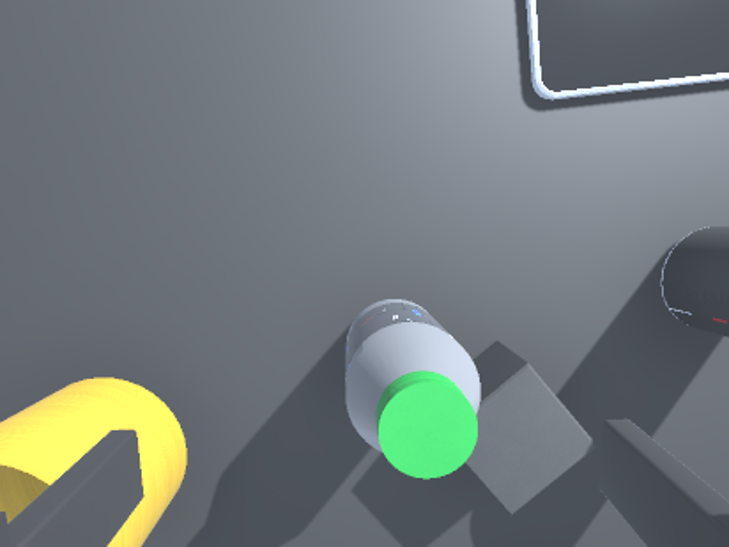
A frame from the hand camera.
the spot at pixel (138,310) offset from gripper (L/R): 11.6 centimeters to the left
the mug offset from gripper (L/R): 11.4 centimeters to the left
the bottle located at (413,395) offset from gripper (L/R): 1.3 centimeters to the right
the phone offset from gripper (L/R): 14.2 centimeters to the right
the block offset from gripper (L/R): 6.7 centimeters to the right
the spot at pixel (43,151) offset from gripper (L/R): 15.8 centimeters to the left
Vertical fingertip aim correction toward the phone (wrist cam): Up
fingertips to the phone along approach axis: 16.0 centimeters
